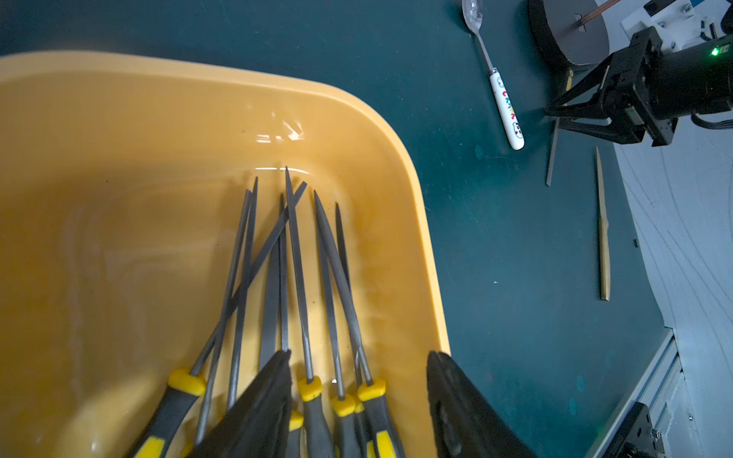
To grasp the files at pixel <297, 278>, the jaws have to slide left.
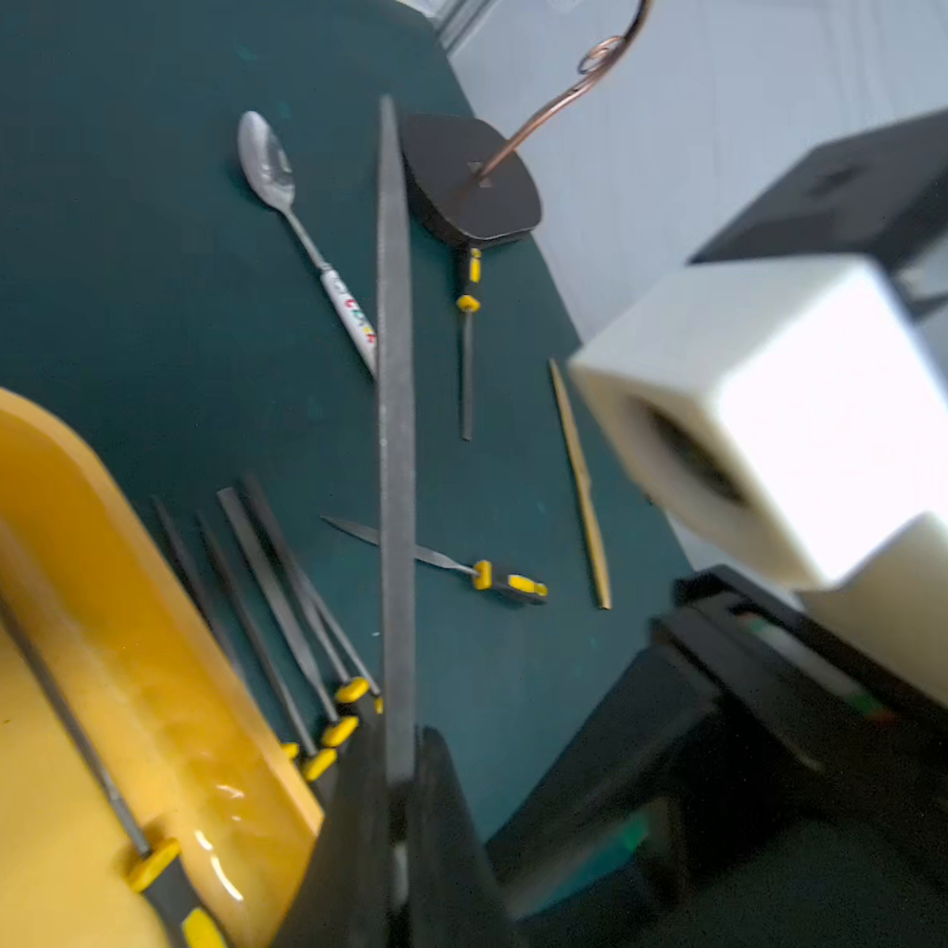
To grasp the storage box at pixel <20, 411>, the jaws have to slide left.
